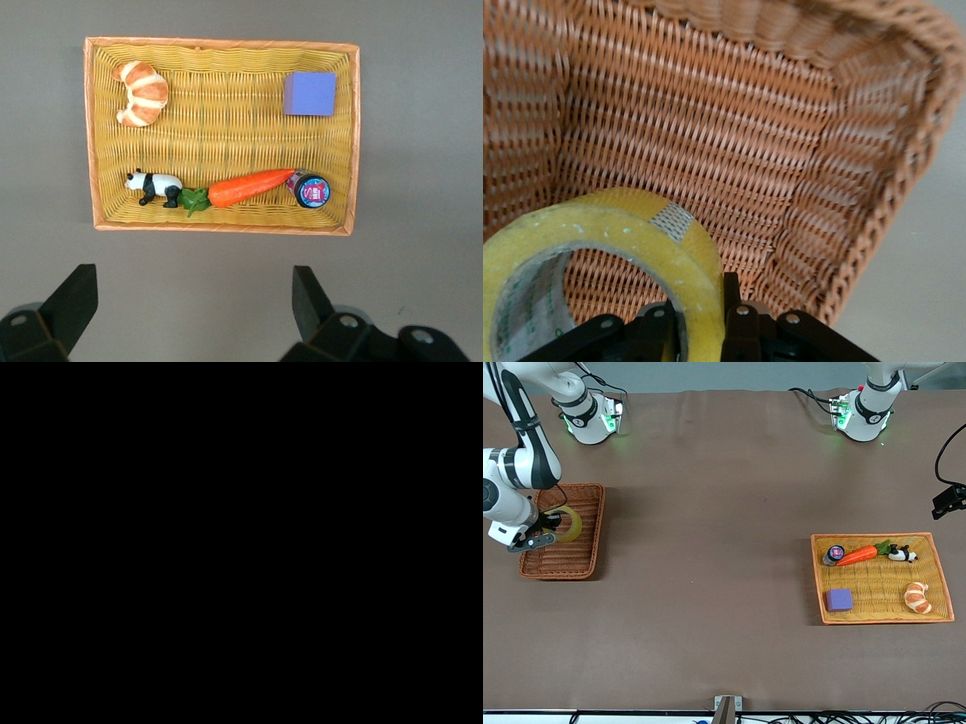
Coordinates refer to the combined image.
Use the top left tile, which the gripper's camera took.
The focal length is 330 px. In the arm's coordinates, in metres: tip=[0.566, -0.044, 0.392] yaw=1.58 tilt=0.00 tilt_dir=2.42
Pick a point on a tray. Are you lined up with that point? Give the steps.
Tray: at (94, 122)
Spot straight below the gripper: (209, 177)
Gap right in the image ≈ -0.166 m
Gap up in the image ≈ 0.092 m
Image right, in the arm's axes = (cos(yaw), sin(yaw)) = (cos(1.58), sin(1.58)) = (-0.009, 1.000)
Image up, in the arm's axes = (-sin(yaw), cos(yaw)) = (-1.000, -0.009)
Move = gap right × image right + gap up × image up = -0.166 × (-0.009, 1.000) + 0.092 × (-1.000, -0.009) = (-0.091, -0.167) m
Target = tip + move = (0.566, -0.044) + (-0.091, -0.167) = (0.475, -0.211) m
Length of the move = √((-0.091)² + (-0.167)²) = 0.190 m
Lined up (within 0.02 m)? 0.190 ≥ 0.02, so no
